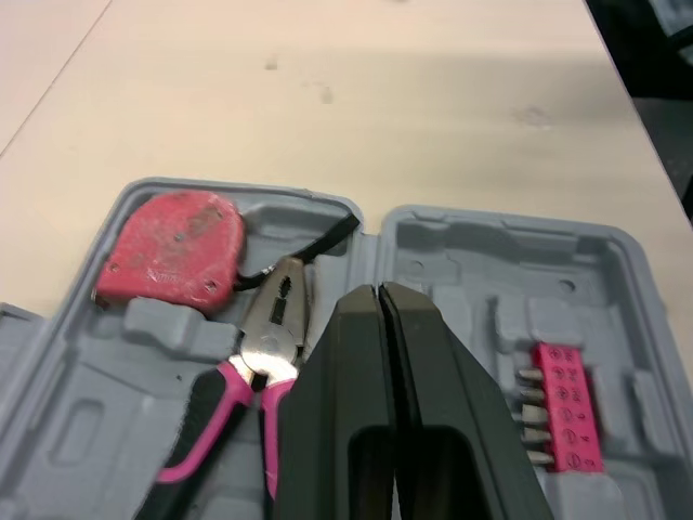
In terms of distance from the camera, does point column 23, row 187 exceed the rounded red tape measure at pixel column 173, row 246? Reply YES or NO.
YES
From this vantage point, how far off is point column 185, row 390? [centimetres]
Depth: 16.5 cm.
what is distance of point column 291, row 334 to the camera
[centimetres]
About 17.3 cm from the camera.
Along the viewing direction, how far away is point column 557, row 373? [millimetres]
About 164 mm from the camera.
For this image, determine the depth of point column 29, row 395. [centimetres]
Estimated at 15.8 cm.
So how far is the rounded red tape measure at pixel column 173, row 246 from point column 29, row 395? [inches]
About 3.0 in.
